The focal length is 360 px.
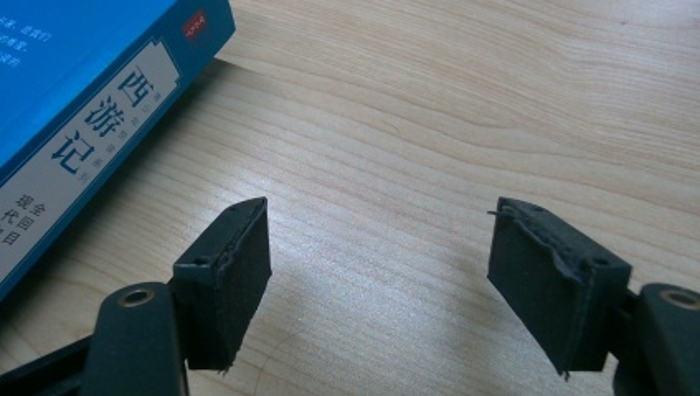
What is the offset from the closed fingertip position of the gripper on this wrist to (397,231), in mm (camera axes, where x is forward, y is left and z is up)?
(10, -7, -5)

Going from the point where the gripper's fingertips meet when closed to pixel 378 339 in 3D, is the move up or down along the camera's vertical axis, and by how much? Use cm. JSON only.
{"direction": "down", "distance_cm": 3.6}

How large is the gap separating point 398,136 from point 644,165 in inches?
3.57

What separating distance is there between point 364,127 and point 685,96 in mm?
131

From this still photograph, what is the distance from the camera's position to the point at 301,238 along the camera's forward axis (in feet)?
0.40

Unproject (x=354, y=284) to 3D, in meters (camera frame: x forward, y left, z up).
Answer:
(0.115, -0.002, -0.028)

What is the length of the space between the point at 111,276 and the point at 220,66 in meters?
0.10

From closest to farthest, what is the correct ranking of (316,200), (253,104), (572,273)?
(572,273), (316,200), (253,104)

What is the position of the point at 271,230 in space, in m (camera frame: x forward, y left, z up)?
(0.125, 0.027, -0.011)

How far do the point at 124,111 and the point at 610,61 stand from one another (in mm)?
191

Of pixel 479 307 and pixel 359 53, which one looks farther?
pixel 359 53

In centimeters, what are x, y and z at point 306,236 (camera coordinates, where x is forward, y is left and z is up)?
(12.3, 1.5, -1.3)

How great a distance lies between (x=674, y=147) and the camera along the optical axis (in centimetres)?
13.4

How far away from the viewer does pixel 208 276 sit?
2.45 inches

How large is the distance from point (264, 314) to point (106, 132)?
0.243ft

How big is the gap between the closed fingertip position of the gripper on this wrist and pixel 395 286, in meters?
0.02

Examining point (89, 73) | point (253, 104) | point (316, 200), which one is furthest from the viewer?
point (253, 104)

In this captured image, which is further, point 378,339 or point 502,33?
point 502,33

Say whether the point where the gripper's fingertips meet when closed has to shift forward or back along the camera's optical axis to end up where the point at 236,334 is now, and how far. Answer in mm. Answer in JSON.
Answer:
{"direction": "back", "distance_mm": 41}

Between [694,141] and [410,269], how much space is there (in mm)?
121

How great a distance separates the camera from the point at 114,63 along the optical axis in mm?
103

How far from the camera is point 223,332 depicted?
0.07 meters

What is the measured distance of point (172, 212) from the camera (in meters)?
0.13

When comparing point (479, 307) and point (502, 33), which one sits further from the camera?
point (502, 33)

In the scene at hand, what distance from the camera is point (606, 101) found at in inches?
5.70

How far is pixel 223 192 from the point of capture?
13.2cm

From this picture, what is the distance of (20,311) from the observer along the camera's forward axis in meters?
0.12
